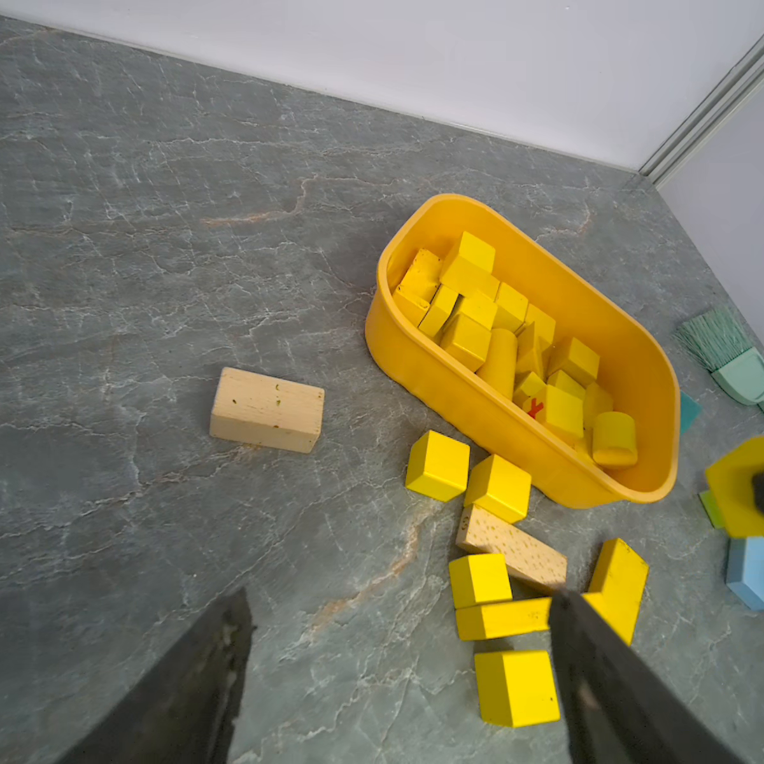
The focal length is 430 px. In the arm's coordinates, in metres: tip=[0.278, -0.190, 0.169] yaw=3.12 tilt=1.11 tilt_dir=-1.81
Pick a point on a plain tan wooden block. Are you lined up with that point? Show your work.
Plain tan wooden block: pixel (267, 412)
Where the gripper would land if lowered vertically: (268, 657)
Offset right in the image ~ -0.022 m
Offset up in the image ~ 0.109 m
Image right, in the arm's axes = (cos(yaw), sin(yaw)) = (cos(3.12), sin(3.12)) = (-1.000, 0.022)
Image up, in the arm's axes = (-sin(yaw), cos(yaw)) = (-0.022, -1.000)
Move = offset right * image right + offset up * image up = -0.022 * (-1.000, 0.022) + 0.109 * (-0.022, -1.000) = (0.020, -0.109) m
New position = tip + move = (0.278, -0.190) + (0.020, -0.109) = (0.298, -0.299) m
Distance to move = sqrt(0.020**2 + (-0.109)**2) = 0.111 m
Lined up (within 0.02 m)? 0.111 >= 0.02, so no
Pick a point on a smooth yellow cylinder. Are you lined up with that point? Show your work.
Smooth yellow cylinder: pixel (496, 370)
Where the gripper would land if lowered vertically: (268, 657)
Offset right in the image ~ 0.138 m
Offset up in the image ~ 0.175 m
Image right, in the arm's axes = (cos(yaw), sin(yaw)) = (cos(3.12), sin(3.12)) = (-1.000, 0.022)
Image up, in the arm's axes = (-sin(yaw), cos(yaw)) = (-0.022, -1.000)
Move = offset right * image right + offset up * image up = 0.138 * (-1.000, 0.022) + 0.175 * (-0.022, -1.000) = (-0.142, -0.172) m
New position = tip + move = (0.278, -0.190) + (-0.142, -0.172) = (0.136, -0.362) m
Distance to move = sqrt((-0.142)**2 + (-0.172)**2) = 0.223 m
Lined up (within 0.02 m)? 0.223 >= 0.02, so no
